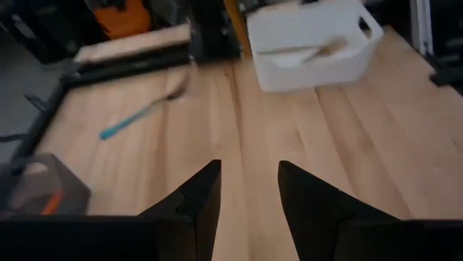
To push the blue-handled fork located at (136, 117) aside, should the gripper travel along the left or right part of the frame?
Left
If you stood behind the camera looking the way it points, which hand would be on the side of the blue-handled fork located at (136, 117): left or right?
Left
